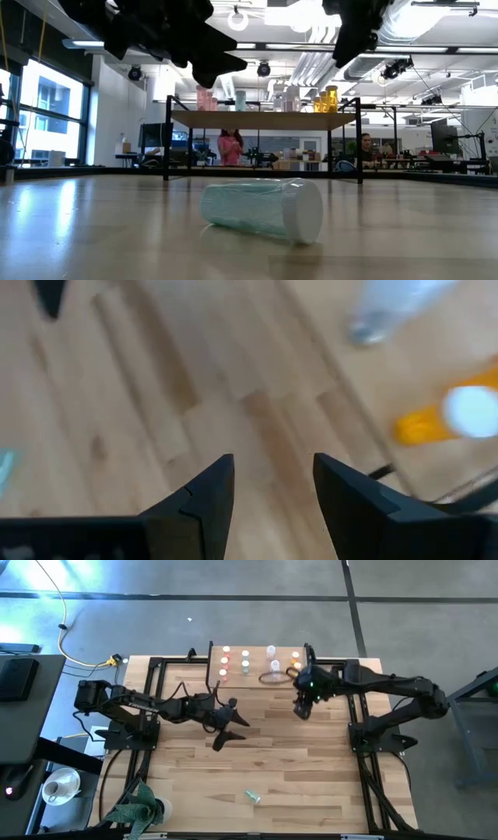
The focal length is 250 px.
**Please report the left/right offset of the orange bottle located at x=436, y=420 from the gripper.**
Right by 9.2 centimetres

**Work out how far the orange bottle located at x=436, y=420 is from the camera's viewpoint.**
14.1 centimetres

